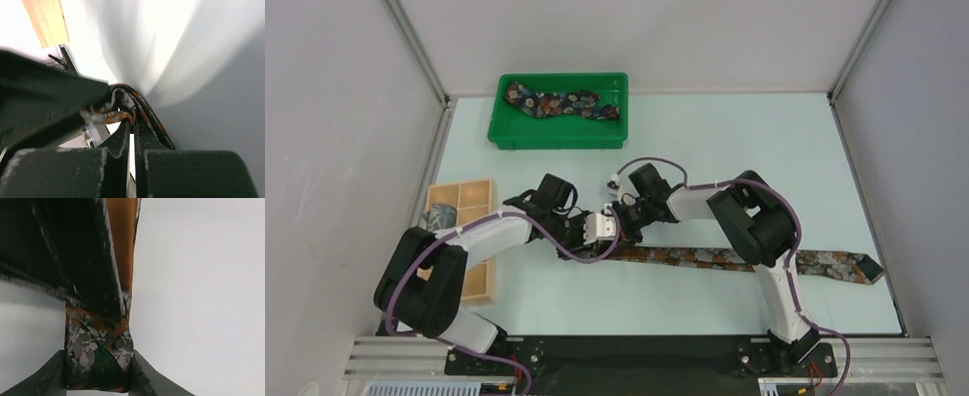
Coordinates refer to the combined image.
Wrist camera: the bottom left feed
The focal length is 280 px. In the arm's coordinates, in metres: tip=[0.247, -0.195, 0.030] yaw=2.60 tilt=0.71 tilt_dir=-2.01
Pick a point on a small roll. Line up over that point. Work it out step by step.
Small roll: pixel (98, 360)
Spot straight below the gripper: (96, 357)
Offset right in the picture ≈ 0.001 m
Offset up in the picture ≈ 0.002 m
Picture right, in the arm's axes = (cos(yaw), sin(yaw)) = (cos(2.60), sin(2.60)) = (-0.857, 0.516)
Picture up, in the arm's axes = (-sin(yaw), cos(yaw)) = (-0.516, -0.857)
Move = offset right × picture right + offset up × picture up = 0.001 × (-0.857, 0.516) + 0.002 × (-0.516, -0.857) = (-0.002, -0.001) m
Goal = tip + move = (0.247, -0.195) + (-0.002, -0.001) = (0.245, -0.196) m
Distance to move = √((-0.002)² + (-0.001)²) = 0.002 m
Lined up to begin with (within 0.02 m)? 0.002 < 0.02, so yes
